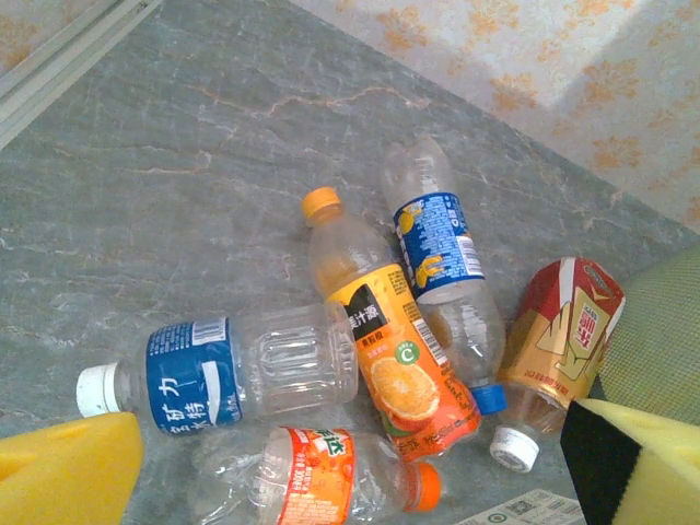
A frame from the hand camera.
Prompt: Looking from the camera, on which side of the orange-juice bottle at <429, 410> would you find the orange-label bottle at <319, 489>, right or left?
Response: Left

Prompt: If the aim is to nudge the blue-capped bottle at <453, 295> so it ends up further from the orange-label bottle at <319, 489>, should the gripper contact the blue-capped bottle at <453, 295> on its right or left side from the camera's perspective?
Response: Left

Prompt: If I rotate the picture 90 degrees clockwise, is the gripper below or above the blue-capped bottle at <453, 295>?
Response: Above

